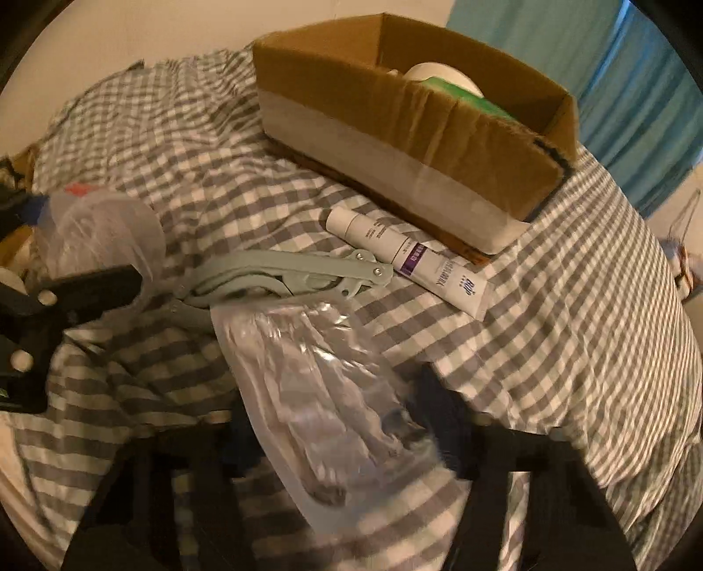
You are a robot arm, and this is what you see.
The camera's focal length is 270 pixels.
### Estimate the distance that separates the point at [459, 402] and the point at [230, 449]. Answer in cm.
7.6 cm or so.

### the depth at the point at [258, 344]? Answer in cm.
It's about 9.4 cm away.

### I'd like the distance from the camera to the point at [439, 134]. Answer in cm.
Depth: 10.5 cm.

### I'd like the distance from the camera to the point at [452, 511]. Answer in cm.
The point at [452, 511] sits about 7.3 cm away.

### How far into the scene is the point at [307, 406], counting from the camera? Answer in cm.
Estimated at 8.8 cm.

